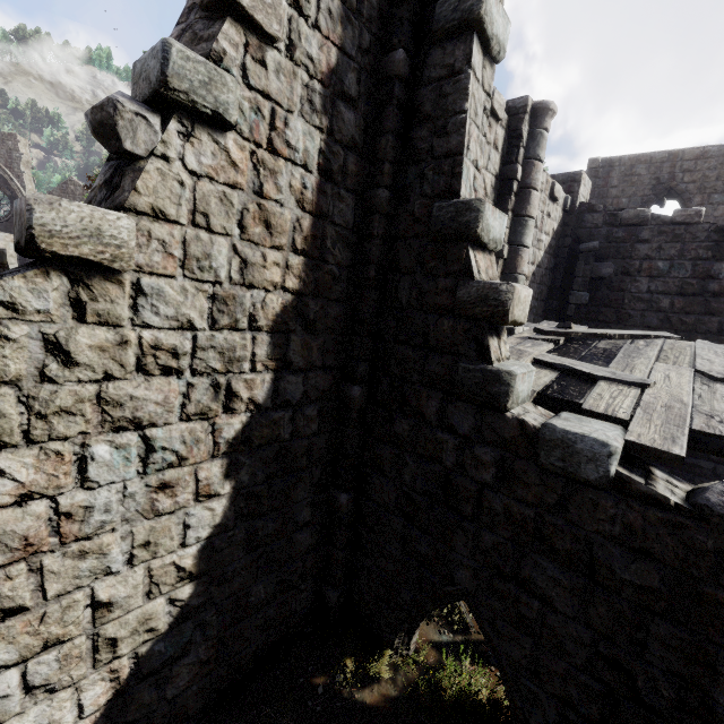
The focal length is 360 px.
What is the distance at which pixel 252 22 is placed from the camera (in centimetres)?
335

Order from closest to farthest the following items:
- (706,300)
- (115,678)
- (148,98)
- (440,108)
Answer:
(148,98)
(115,678)
(440,108)
(706,300)

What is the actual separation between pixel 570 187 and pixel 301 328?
11.3 meters

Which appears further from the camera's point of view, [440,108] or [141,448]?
[440,108]

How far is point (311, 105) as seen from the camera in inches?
159

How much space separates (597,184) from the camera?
51.0 feet

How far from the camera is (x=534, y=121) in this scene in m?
7.82

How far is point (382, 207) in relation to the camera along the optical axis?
4766mm

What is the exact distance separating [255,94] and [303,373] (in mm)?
3024

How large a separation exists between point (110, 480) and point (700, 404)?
6456 mm

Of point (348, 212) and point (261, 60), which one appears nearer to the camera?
point (261, 60)

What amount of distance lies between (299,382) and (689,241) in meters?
11.5

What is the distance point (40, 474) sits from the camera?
2.85 meters

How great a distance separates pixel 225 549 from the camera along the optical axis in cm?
431

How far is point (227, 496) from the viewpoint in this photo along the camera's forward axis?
4.20m

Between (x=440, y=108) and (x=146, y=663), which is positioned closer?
(x=146, y=663)

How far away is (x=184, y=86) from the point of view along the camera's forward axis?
2998 millimetres

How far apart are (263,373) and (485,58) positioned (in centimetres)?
482

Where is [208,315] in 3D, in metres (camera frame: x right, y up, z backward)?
(-1.53, 0.47, -3.62)

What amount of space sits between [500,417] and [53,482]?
422cm

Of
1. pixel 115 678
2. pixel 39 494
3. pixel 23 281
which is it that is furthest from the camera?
pixel 115 678

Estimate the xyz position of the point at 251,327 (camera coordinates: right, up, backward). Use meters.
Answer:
(-1.22, 0.38, -4.01)

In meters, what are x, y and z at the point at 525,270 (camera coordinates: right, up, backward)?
(3.71, 2.07, -8.23)
